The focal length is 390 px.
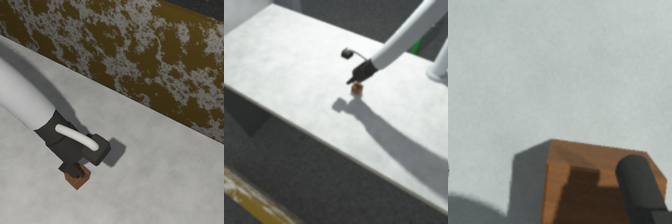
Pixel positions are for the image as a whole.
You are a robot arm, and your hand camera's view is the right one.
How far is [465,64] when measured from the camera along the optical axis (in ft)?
0.509

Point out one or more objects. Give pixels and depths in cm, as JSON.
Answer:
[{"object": "cube", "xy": [589, 218], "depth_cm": 12.6}]

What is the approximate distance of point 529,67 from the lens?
15.4 centimetres

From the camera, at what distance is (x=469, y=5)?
151 millimetres

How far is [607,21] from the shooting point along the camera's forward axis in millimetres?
151

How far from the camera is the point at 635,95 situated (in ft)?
0.508

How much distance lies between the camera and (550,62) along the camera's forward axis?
154 millimetres
